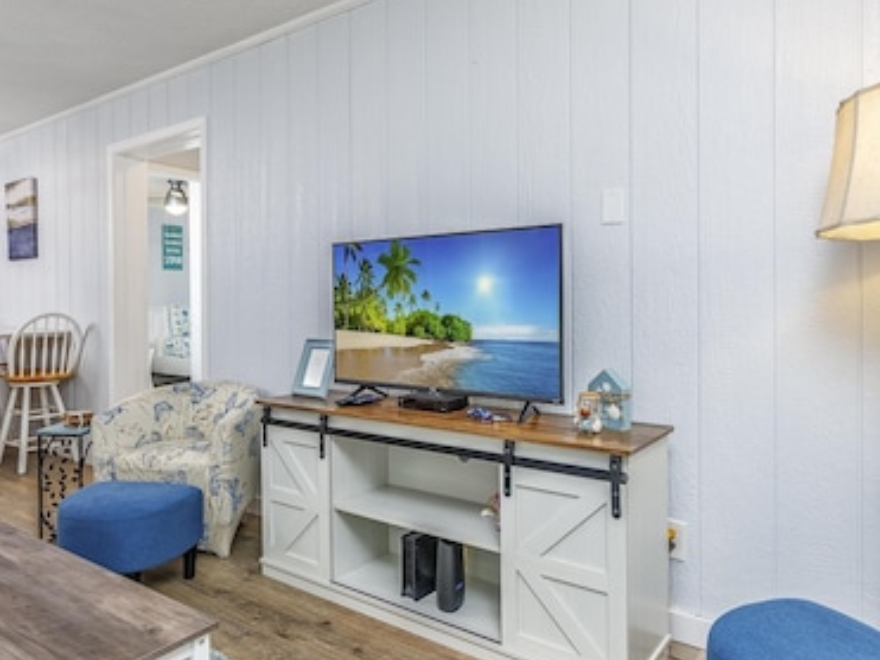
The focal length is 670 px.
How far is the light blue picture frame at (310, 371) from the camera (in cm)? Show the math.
Opposite edges: (324, 338), (309, 397)
True size ≈ 26.6 cm
Size in pixels = √((324 - 309)² + (397 - 338)²) = 61 px
Distance = focal length × true size / size in pixels = 670 × 26.6 / 61 = 292.2 cm
